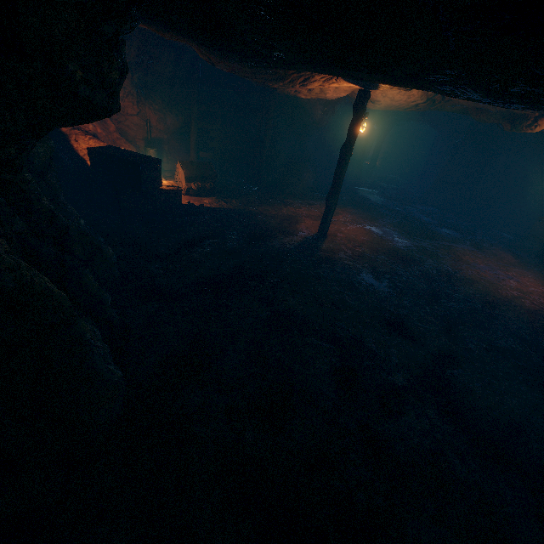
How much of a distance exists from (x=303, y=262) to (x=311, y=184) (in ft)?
27.6

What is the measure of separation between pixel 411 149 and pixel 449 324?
23.2m

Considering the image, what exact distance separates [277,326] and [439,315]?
180 inches

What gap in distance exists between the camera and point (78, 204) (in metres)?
8.78

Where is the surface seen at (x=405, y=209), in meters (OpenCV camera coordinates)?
(7.74, -3.63, 15.82)

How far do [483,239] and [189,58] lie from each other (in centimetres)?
1587

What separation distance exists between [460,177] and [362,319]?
49.0 feet

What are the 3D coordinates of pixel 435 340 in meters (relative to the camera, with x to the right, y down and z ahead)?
(3.82, 1.60, 6.35)

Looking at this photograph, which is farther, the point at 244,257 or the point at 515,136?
the point at 515,136

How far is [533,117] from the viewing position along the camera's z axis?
339 inches

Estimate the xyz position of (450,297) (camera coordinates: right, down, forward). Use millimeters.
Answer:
(5345, 753, 8164)

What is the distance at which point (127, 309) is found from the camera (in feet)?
17.7

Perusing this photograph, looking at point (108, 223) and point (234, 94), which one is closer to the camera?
point (108, 223)

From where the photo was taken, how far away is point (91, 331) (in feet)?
13.4

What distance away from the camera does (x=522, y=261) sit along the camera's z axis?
1199cm

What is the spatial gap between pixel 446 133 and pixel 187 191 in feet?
57.6

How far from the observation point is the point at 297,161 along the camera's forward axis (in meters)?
15.4

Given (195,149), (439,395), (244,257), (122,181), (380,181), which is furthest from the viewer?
(380,181)

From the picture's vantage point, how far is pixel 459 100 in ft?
31.2

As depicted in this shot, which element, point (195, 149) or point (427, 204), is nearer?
point (195, 149)

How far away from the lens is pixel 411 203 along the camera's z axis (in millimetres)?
17484

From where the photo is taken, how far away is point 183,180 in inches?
439

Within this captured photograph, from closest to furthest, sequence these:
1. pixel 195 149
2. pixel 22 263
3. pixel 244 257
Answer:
1. pixel 22 263
2. pixel 244 257
3. pixel 195 149
